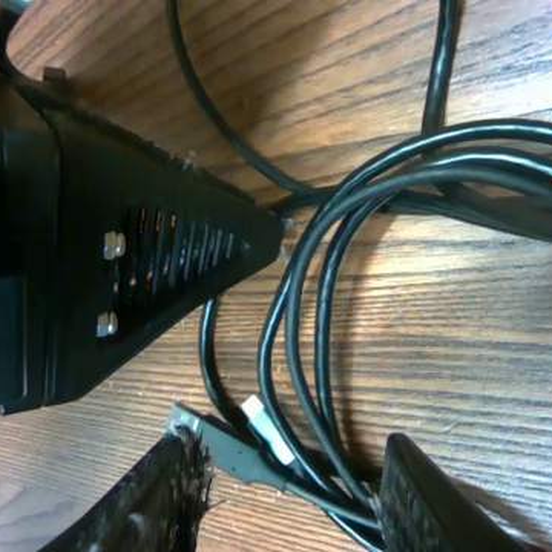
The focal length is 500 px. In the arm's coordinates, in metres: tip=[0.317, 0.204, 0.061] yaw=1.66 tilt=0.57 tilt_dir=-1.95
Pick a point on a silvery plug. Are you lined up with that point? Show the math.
Silvery plug: pixel (261, 430)
Spot straight below the gripper: (412, 350)
Gap right in the image: about -0.053 m
Gap up in the image: about -0.038 m
Image right, in the arm's axes = (cos(yaw), sin(yaw)) = (cos(1.66), sin(1.66)) = (-0.089, 0.996)
Image up, in the arm's axes = (-sin(yaw), cos(yaw)) = (-0.996, -0.089)
Move = gap right * image right + gap up * image up = -0.053 * (-0.089, 0.996) + (-0.038) * (-0.996, -0.089) = (0.043, -0.049) m
New position = tip + move = (0.317, 0.204) + (0.043, -0.049) = (0.360, 0.155) m
Length of the move = sqrt(0.043^2 + (-0.049)^2) = 0.065 m
Lined up (within 0.02 m)? 0.065 >= 0.02, so no
